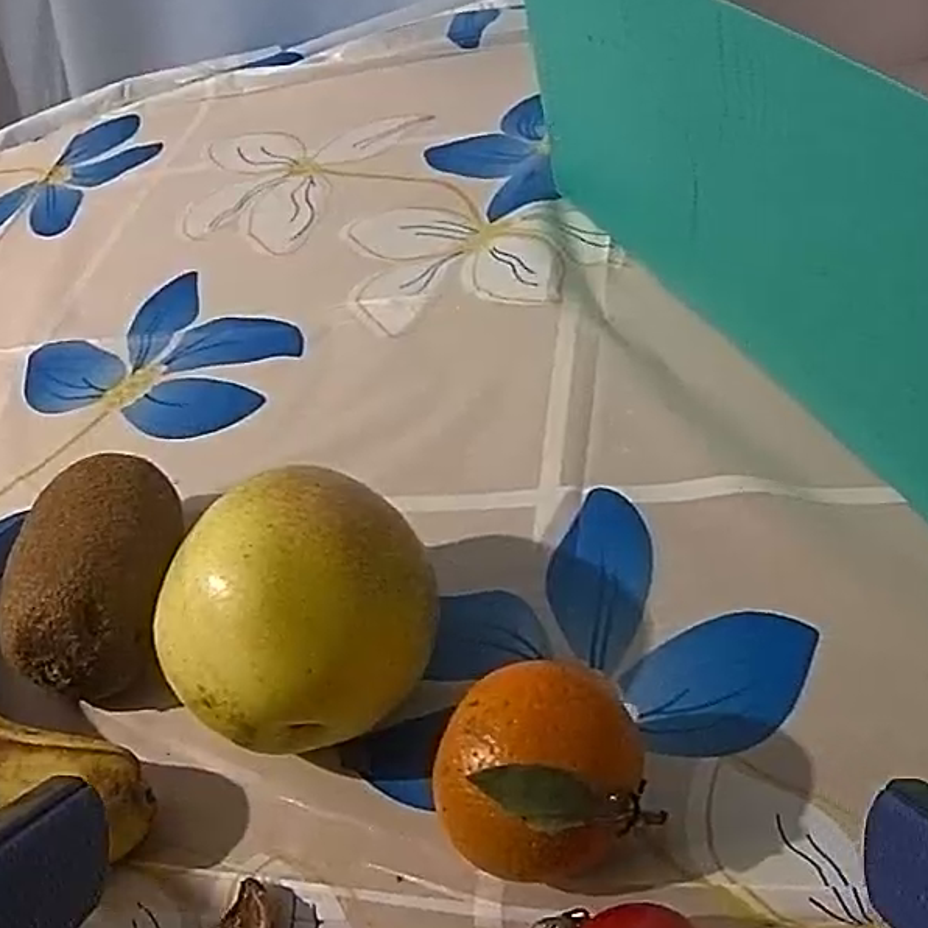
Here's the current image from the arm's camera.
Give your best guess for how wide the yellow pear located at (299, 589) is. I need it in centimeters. 6.0 centimeters
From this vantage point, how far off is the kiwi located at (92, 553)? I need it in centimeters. 26.8 centimeters
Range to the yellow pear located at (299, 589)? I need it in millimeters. 227 millimeters
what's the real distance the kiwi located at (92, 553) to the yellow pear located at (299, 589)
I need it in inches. 2.8 inches
